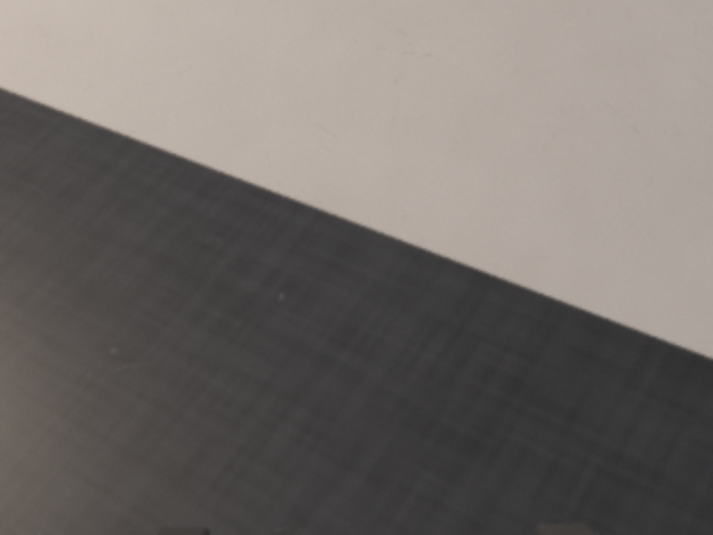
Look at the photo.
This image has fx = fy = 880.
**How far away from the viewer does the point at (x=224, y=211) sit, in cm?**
35.4 cm.

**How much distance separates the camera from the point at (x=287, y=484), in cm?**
27.2 cm.

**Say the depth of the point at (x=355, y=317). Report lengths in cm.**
31.2 cm.

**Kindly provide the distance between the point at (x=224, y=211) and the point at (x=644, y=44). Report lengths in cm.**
19.2 cm.

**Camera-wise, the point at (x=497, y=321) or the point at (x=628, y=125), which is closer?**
The point at (x=497, y=321).

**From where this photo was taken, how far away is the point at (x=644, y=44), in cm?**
39.2 cm.

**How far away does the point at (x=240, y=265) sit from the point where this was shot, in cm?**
33.4 cm.

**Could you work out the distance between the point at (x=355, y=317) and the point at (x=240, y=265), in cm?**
5.2 cm.

